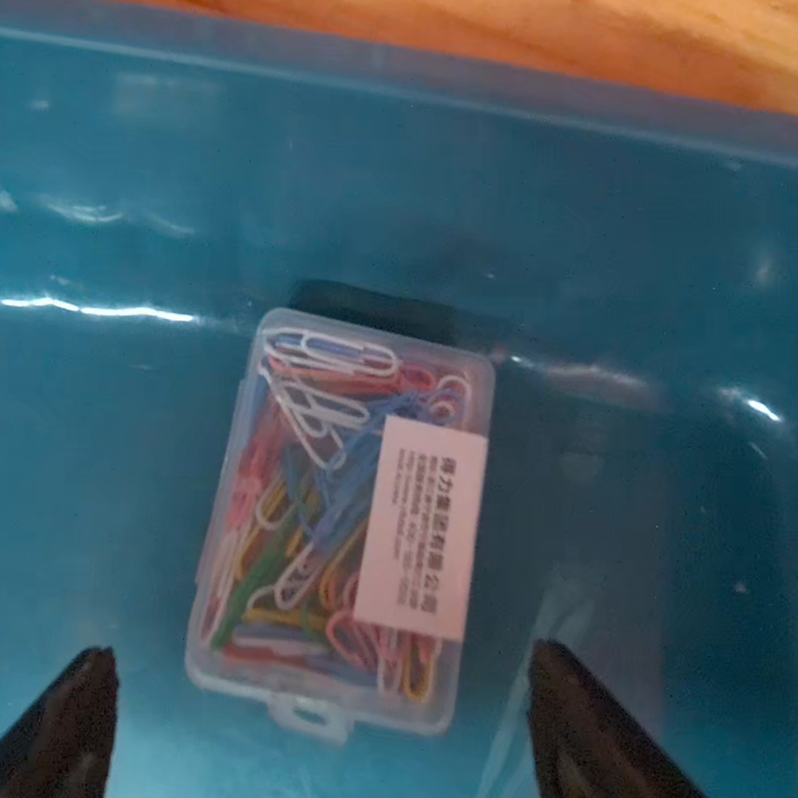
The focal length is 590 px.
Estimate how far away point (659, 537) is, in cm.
14.0
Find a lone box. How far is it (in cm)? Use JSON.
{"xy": [334, 522], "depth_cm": 11.2}
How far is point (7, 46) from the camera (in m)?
0.083
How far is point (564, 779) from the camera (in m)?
0.089
